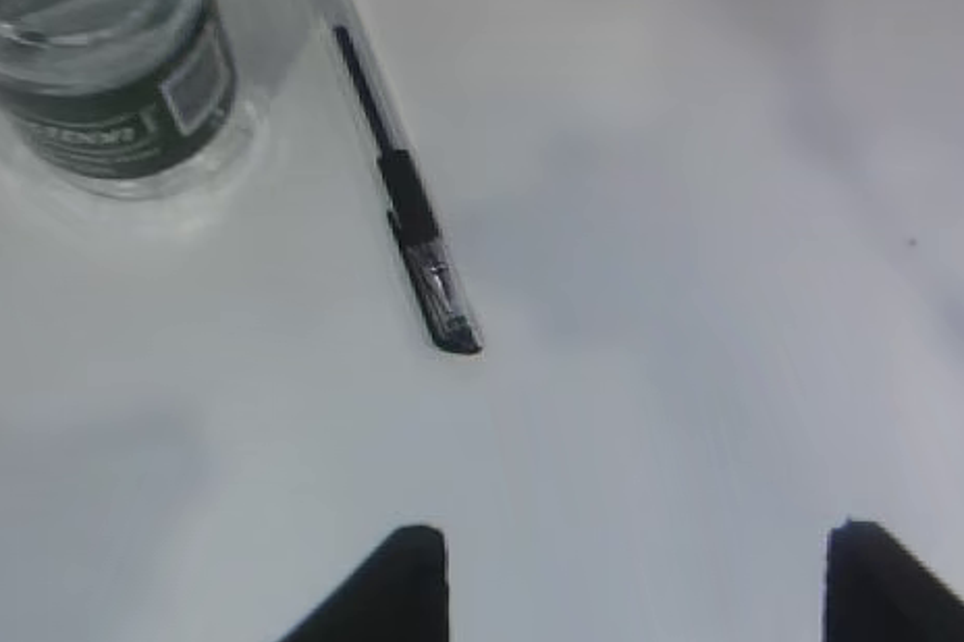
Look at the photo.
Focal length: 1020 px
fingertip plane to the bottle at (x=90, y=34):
0.119 metres
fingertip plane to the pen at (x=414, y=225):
0.202 metres
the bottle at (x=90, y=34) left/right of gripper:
left
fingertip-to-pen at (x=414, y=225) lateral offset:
0.066 metres left
